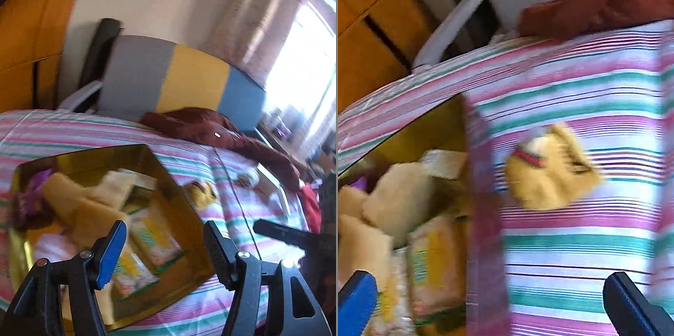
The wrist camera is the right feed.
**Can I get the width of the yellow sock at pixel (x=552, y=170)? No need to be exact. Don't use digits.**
Six centimetres

